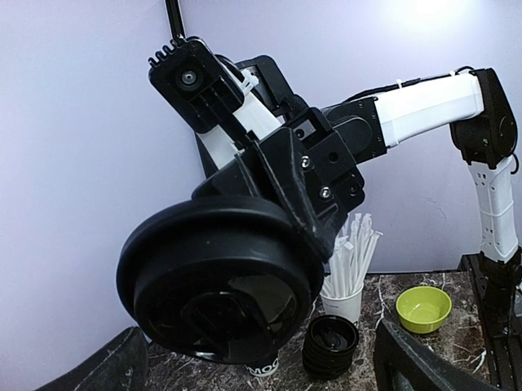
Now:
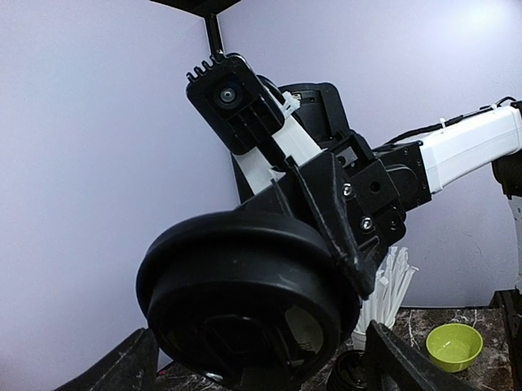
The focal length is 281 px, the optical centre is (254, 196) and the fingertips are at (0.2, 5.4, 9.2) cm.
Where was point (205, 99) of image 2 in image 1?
[167, 83]
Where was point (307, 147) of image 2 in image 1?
[267, 121]
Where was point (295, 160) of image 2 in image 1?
[256, 133]
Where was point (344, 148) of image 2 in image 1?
[302, 122]
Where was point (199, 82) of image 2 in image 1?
[161, 67]
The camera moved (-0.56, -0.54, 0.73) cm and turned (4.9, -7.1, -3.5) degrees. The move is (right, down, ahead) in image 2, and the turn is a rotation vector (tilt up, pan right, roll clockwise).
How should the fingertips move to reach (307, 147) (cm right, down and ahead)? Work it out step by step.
In image 1: (267, 121)
Lens distortion: too large to triangulate
Estimated depth ≈ 16.8 cm
Right of the camera = (x - centre x) × depth / focal length = (307 - 254) × 16.8 / 281 = 3.2 cm
Down from the camera = (y - centre y) × depth / focal length = (147 - 196) × 16.8 / 281 = -2.9 cm
Offset = (right, down, depth) - fingertips = (3.2, -2.9, 16.8) - (0.2, 5.4, 9.2) = (3.0, -8.3, 7.6) cm
Is that point where the fingertips would close? no
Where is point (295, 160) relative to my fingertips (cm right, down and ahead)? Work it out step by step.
In image 1: (256, 133)
Lens distortion: too large to triangulate
Estimated depth ≈ 16.6 cm
Right of the camera = (x - centre x) × depth / focal length = (295 - 254) × 16.6 / 281 = 2.4 cm
Down from the camera = (y - centre y) × depth / focal length = (160 - 196) × 16.6 / 281 = -2.1 cm
Offset = (right, down, depth) - fingertips = (2.4, -2.1, 16.6) - (0.2, 5.4, 9.2) = (2.2, -7.5, 7.4) cm
Is that point where the fingertips would close? no
